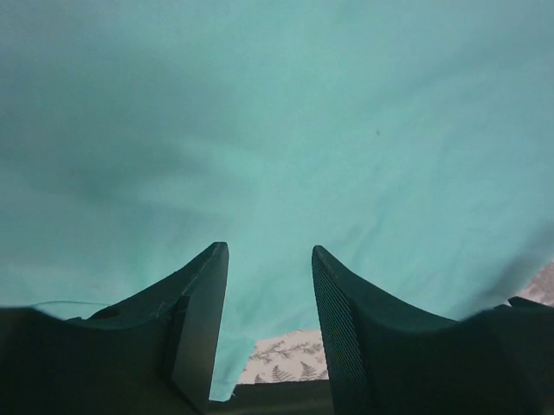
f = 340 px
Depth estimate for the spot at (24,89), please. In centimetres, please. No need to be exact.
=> Depth: 13 cm.
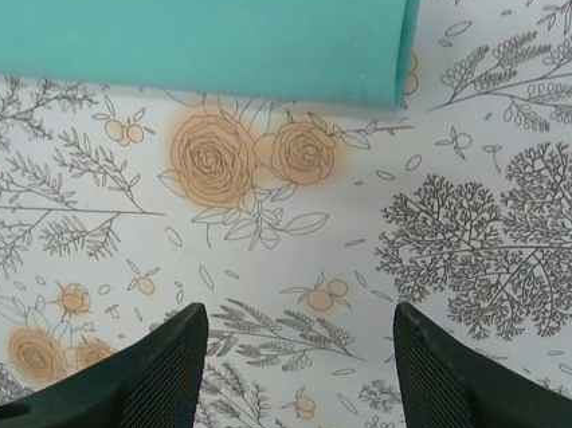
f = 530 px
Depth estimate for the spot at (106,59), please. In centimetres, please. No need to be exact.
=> Depth: 23 cm.
